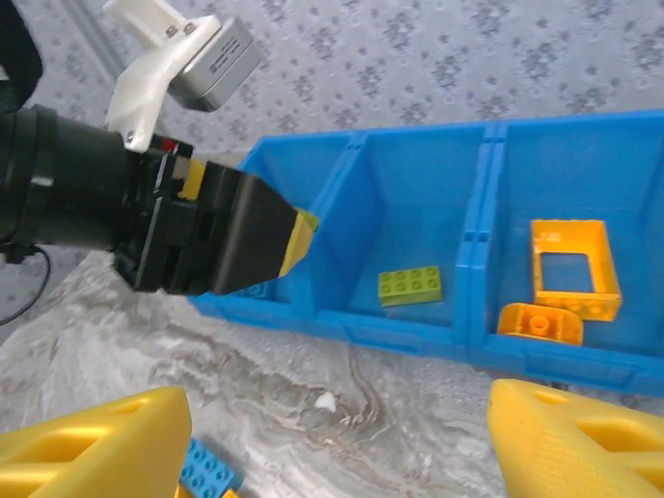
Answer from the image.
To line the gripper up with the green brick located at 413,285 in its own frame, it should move 82 millimetres right and 138 millimetres down.
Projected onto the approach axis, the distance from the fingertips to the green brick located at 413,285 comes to 288 millimetres.
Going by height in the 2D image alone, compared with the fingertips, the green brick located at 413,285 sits higher.
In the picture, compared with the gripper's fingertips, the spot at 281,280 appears higher.
